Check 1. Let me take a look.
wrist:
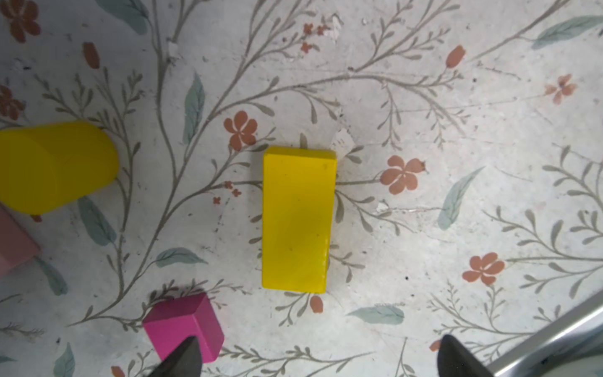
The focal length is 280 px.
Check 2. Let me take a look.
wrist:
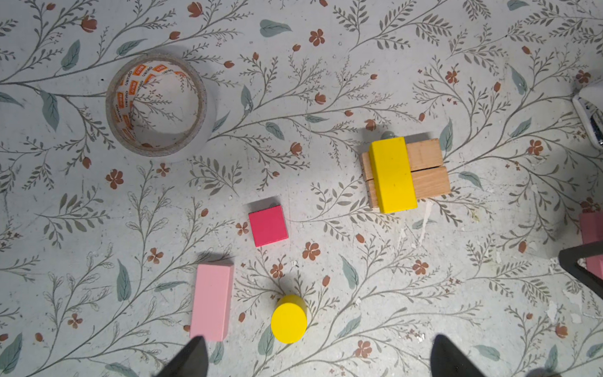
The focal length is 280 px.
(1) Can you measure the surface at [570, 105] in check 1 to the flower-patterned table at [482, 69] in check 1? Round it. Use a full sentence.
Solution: The distance of the surface at [570, 105] in check 1 from the flower-patterned table at [482, 69] in check 1 is about 4 centimeters.
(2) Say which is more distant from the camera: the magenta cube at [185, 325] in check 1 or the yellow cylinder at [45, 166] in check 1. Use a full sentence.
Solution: Between the magenta cube at [185, 325] in check 1 and the yellow cylinder at [45, 166] in check 1, the one lying at greater depth is the magenta cube.
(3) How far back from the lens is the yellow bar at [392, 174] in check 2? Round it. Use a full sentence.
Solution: In camera coordinates, the yellow bar at [392, 174] in check 2 has a depth of 24 centimeters.
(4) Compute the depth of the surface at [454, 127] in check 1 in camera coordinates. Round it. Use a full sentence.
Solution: Along the camera's viewing axis, the surface at [454, 127] in check 1 is 12 centimeters out.
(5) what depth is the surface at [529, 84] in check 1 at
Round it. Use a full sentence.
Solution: Relative to the camera, the surface at [529, 84] in check 1 sits at a depth of 11 centimeters.
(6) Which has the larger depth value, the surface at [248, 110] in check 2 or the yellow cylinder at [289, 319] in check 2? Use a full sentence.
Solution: Of the surface at [248, 110] in check 2 and the yellow cylinder at [289, 319] in check 2, the one farther from the camera is the surface at [248, 110] in check 2.
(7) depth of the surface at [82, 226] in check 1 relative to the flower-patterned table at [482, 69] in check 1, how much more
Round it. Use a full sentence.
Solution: Along the optical axis, the surface at [82, 226] in check 1 is offset behind the flower-patterned table at [482, 69] in check 1 by 4 centimeters.
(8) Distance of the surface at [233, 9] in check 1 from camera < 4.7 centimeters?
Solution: no
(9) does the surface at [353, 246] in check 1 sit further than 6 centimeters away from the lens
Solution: yes
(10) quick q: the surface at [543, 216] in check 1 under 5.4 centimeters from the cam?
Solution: no
